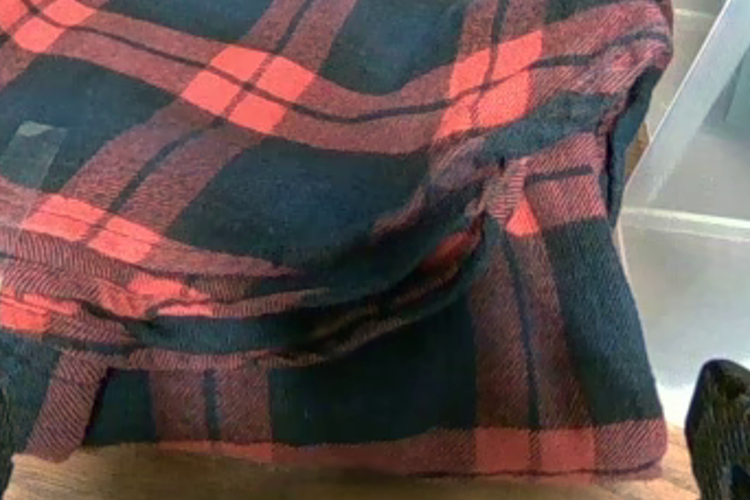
In which lateral direction, left or right, does the red plaid shirt at (134, 172) sit relative to the gripper? Return JSON.
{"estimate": "left"}

